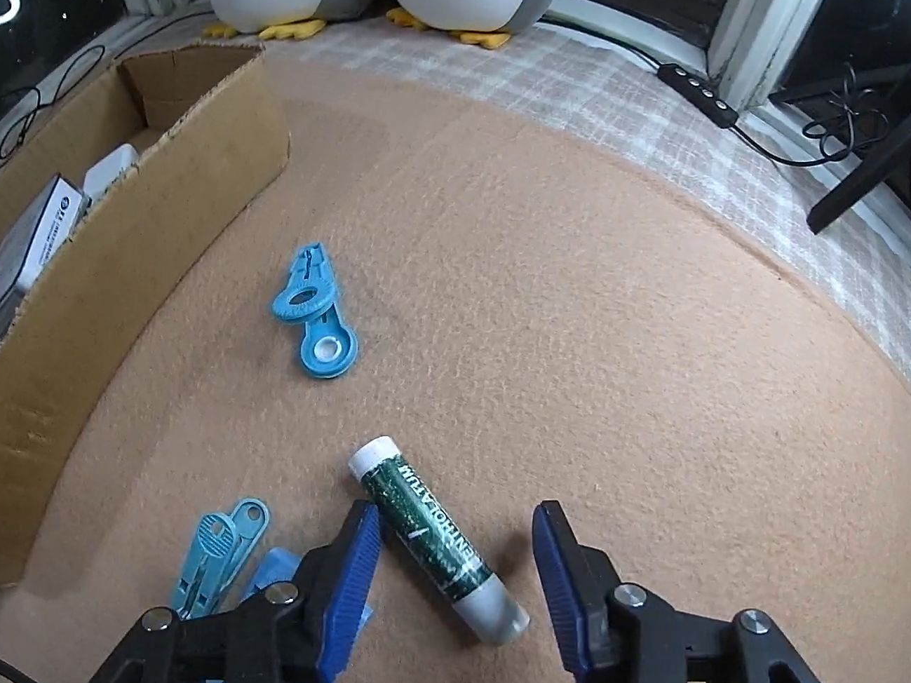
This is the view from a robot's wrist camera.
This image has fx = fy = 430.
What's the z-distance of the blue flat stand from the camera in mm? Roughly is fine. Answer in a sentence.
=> It's roughly 116 millimetres from the lens.
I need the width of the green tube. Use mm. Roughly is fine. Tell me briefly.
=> Looks like 16 millimetres.
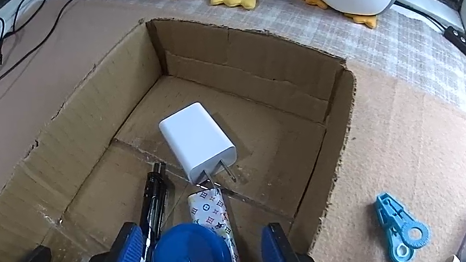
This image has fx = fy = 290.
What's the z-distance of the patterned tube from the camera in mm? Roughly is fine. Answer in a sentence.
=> It's roughly 178 millimetres from the lens.
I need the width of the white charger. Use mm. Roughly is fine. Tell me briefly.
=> Looks like 35 millimetres.
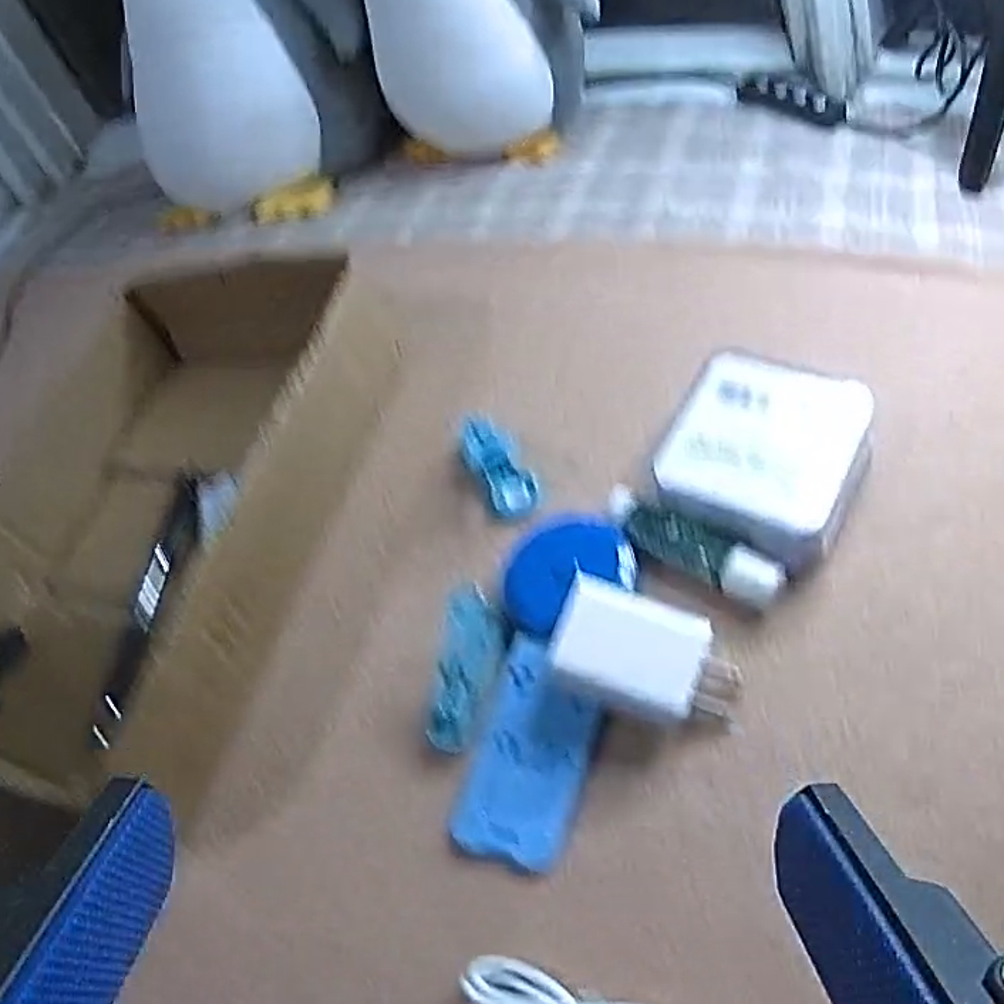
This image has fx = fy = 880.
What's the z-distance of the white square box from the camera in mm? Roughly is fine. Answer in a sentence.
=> It's roughly 298 millimetres from the lens.
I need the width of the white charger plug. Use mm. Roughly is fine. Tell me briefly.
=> Looks like 37 millimetres.
